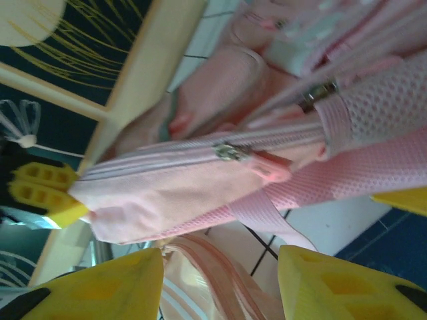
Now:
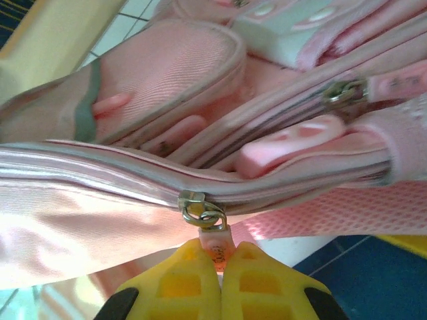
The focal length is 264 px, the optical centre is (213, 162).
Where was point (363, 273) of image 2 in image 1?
[404, 244]
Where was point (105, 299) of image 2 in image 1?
[202, 275]
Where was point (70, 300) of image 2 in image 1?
[177, 285]
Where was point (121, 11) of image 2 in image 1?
[186, 52]
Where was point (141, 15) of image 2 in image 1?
[203, 53]
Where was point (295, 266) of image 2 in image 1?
[348, 244]
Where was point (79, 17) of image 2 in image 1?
[155, 65]
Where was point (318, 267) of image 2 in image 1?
[366, 243]
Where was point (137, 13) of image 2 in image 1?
[199, 51]
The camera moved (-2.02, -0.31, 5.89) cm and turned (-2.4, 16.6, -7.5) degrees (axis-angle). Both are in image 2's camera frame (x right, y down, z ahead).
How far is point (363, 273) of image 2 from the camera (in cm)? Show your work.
Match in image 1: (404, 244)
Lens distortion: small
With the camera's turn undone = (404, 244) rotated by (2.4, -16.6, 7.5) degrees = (295, 238)
Disparity in x = 295 - 363 = -68 px
Pixels from centre = 295 - 213 = 82 px
Depth = (focal length * move right - pixels from centre * move ahead) / disparity = (264 * (-2.02) - 82 * 5.89) / (-68) = (-533.28 - 482.98) / (-68) = -1016.26 / (-68) = 14.9 cm
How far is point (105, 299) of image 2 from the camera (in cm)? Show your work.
Match in image 1: (202, 275)
Lens distortion: small
With the camera's turn undone = (202, 275) rotated by (2.4, -16.6, 7.5) degrees = (108, 261)
Disparity in y = 261 - 299 = -38 px
Pixels from centre = 261 - 162 = 99 px
Depth = (focal length * move down - pixels from centre * move ahead) / disparity = (264 * (-0.31) - 99 * 5.89) / (-38) = (-81.84 - 583.11) / (-38) = -664.95 / (-38) = 17.5 cm
